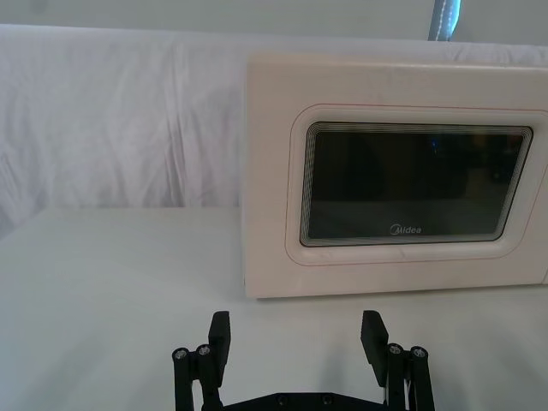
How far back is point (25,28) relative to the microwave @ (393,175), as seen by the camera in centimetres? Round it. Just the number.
23

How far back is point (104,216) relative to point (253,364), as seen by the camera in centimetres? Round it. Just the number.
28

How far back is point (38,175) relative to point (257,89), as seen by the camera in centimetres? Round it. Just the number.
37

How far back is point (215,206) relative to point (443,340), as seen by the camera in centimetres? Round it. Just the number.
37

